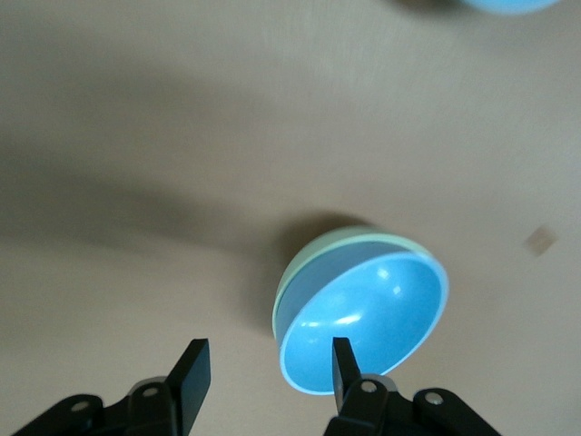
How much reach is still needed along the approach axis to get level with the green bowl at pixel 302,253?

9.7 centimetres.

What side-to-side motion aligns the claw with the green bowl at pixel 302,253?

1.7 centimetres to the right.

